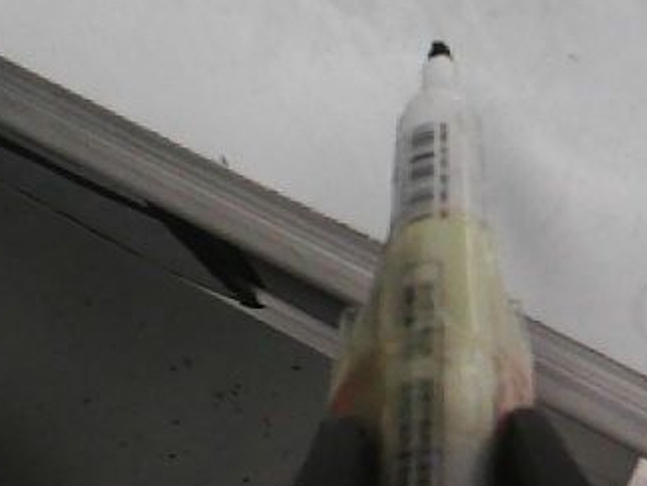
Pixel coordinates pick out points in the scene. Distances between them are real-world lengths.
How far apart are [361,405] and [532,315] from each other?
13.5cm

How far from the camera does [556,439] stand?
0.340 ft

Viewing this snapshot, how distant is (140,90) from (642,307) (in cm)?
14.9

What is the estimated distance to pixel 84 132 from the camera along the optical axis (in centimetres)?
29.3

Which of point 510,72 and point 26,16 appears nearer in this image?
point 510,72

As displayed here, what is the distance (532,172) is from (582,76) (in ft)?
0.089

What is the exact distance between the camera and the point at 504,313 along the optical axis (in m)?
0.130

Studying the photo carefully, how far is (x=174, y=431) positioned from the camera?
113.0 centimetres

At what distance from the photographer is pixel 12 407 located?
1.179 meters

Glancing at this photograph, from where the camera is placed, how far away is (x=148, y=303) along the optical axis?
1.190 metres

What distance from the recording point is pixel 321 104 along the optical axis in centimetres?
25.0

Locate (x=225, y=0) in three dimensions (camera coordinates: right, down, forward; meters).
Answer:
(-0.025, -0.062, 0.252)

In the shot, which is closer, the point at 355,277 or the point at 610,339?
the point at 610,339

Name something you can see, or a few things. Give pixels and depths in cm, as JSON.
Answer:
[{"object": "marker", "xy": [434, 243], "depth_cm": 13.1}]

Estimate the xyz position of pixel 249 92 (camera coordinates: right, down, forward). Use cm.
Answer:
(-1.9, -4.0, 26.0)

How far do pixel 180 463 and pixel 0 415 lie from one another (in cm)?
22.4

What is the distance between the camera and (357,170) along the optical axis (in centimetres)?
25.3

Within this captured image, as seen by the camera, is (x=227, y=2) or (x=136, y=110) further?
(x=136, y=110)
